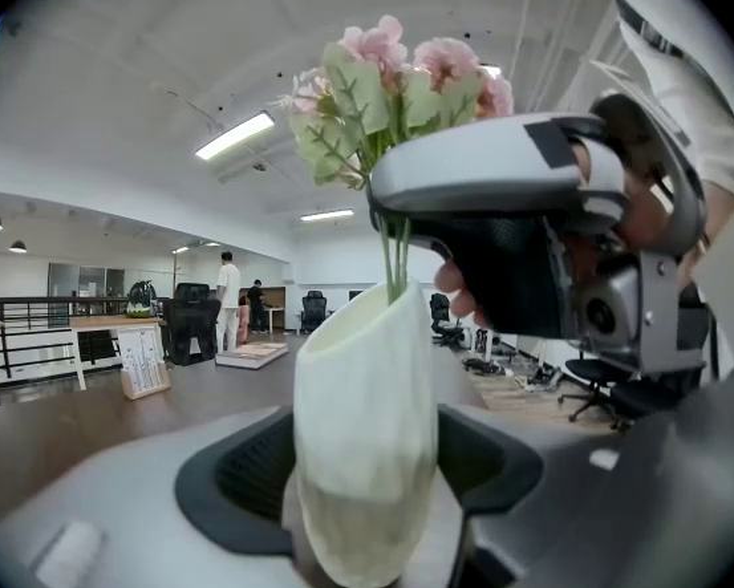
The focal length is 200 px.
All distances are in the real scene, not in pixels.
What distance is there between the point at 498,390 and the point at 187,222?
5110mm

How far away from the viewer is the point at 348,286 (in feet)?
17.28

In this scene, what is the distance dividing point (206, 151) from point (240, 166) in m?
1.41

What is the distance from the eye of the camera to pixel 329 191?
13.515 ft

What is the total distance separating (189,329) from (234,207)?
3.27 m

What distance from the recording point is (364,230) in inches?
204.07

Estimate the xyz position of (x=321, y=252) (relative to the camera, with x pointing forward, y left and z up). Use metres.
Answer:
(5.413, 1.241, 1.149)

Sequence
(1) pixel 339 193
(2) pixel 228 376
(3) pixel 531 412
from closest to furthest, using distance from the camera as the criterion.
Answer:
(2) pixel 228 376
(3) pixel 531 412
(1) pixel 339 193

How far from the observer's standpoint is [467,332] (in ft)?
13.13

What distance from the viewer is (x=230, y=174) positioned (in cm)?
307.2

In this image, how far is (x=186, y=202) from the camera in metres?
2.56

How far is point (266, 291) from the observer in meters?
5.65

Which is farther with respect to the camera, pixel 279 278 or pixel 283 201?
pixel 279 278

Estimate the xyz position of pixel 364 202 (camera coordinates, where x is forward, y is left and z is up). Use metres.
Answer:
(4.525, 0.054, 2.168)

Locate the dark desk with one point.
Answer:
[23,433]

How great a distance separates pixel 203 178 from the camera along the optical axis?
280.2 cm

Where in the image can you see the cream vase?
[367, 418]

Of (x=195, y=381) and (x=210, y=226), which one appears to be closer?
(x=195, y=381)

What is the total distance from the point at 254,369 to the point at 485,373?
110.87 inches
